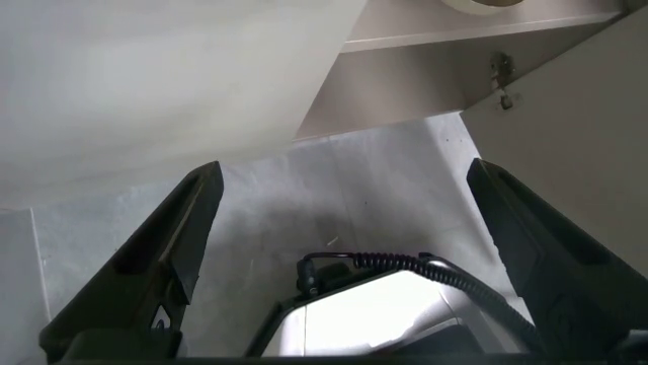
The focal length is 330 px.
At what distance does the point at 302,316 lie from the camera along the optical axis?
1.411 feet

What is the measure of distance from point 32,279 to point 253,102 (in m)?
0.496

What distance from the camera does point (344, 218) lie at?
0.697 m

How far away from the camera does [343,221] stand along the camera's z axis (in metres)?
0.695

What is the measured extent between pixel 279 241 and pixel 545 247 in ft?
1.945

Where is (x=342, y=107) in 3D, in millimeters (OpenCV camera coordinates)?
(37, -141, 587)

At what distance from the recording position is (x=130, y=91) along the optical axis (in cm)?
23.3

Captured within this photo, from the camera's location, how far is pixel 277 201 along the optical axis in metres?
0.663

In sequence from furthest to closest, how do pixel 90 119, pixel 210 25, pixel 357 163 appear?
pixel 357 163, pixel 90 119, pixel 210 25

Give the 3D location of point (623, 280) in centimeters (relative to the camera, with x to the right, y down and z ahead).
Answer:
(7.0, 2.1, 7.6)

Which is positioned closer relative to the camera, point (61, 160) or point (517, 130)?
point (61, 160)

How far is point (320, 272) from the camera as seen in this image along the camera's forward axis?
484 mm

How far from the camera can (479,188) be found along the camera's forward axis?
12.0cm

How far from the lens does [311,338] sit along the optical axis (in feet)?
1.449

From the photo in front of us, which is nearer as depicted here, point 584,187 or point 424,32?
point 424,32

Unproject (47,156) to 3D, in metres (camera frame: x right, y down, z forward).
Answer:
(-0.249, -0.028, 0.298)

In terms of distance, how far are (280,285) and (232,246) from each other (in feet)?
0.395

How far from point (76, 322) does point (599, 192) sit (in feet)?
2.181

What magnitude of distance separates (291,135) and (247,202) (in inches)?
8.70

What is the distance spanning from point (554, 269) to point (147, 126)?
0.317 meters

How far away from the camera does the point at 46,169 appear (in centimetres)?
32.7

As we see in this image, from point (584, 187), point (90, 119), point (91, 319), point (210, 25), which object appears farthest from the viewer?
point (584, 187)

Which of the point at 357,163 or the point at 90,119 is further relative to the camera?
the point at 357,163
